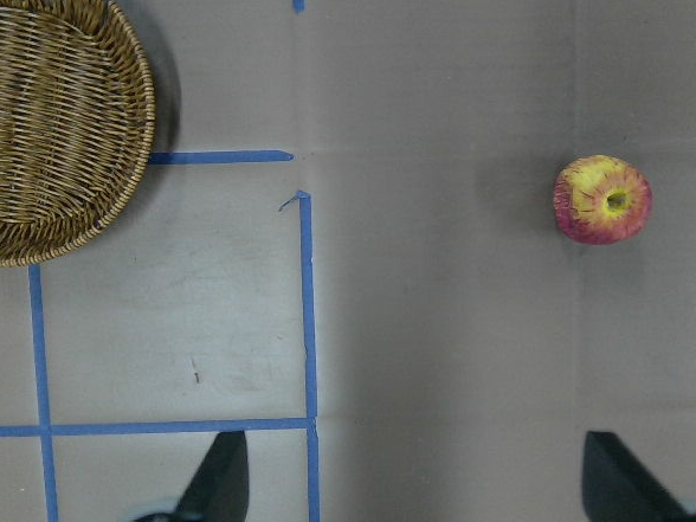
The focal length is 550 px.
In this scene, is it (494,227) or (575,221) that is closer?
(575,221)

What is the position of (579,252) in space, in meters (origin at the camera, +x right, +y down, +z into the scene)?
(0.205, -0.007, 0.483)

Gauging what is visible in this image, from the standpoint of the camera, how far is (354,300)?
490 mm

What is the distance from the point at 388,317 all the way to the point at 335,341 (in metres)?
0.052

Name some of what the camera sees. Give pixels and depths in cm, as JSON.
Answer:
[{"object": "apple", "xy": [603, 198], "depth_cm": 41.6}]

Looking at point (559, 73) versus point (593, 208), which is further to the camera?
point (559, 73)

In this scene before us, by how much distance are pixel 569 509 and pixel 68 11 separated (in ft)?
2.033

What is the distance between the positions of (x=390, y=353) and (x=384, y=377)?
0.88 inches

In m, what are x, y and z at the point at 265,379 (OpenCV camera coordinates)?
(-0.074, 0.106, 0.498)

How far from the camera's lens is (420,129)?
474 mm

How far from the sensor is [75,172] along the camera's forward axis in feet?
1.559

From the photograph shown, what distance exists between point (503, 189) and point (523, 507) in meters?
0.294

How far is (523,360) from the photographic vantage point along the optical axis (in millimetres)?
493

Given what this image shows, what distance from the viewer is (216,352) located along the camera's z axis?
49.5cm

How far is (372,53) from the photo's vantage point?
46.8 cm

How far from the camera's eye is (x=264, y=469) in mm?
506

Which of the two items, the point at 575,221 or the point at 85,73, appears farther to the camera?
the point at 85,73

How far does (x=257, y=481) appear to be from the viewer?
1.663 ft
